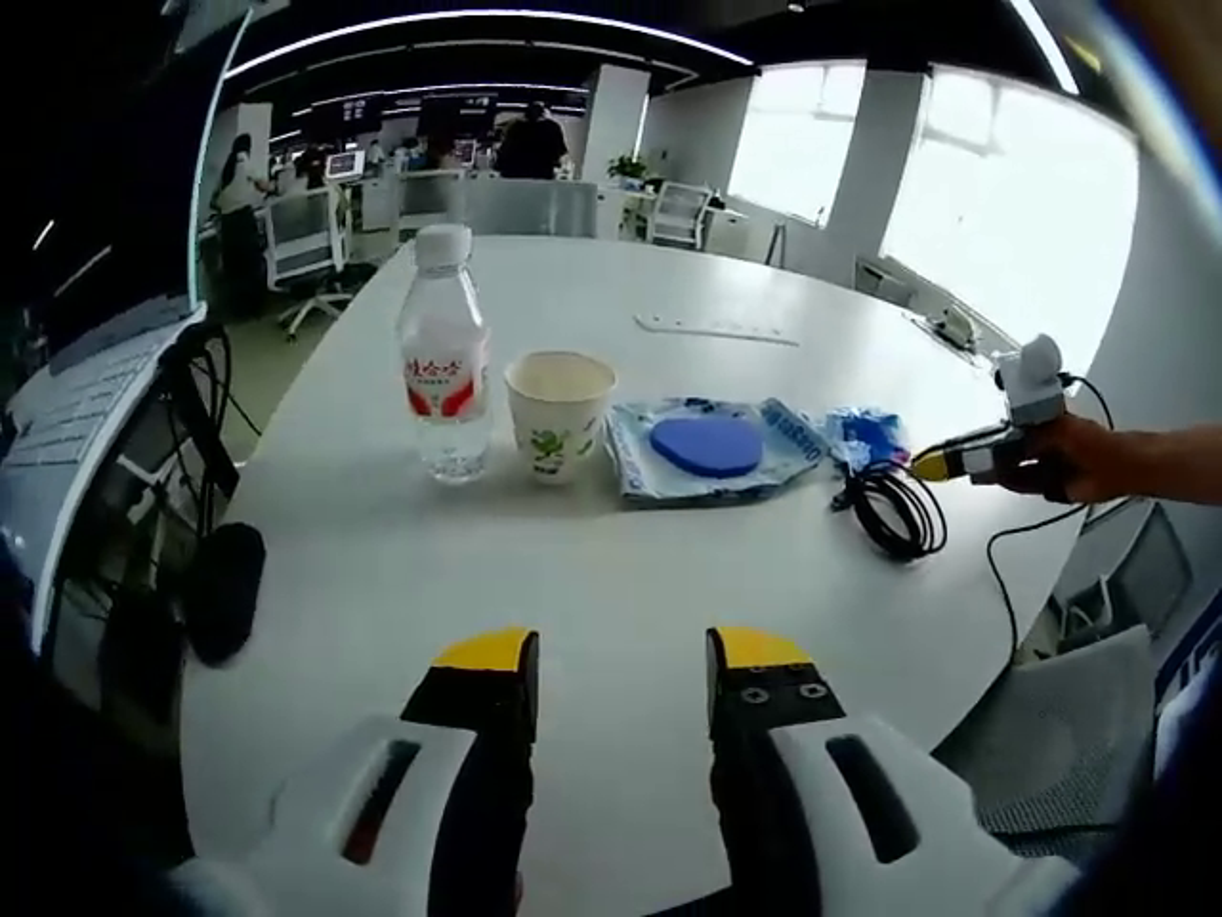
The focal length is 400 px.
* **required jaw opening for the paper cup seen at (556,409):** 6.0 cm
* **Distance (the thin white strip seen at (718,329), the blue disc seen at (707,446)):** 32.3 cm
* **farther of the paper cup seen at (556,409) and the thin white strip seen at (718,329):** The thin white strip
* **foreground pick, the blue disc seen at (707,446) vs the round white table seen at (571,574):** The round white table
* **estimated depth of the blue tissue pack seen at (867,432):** 41.0 cm
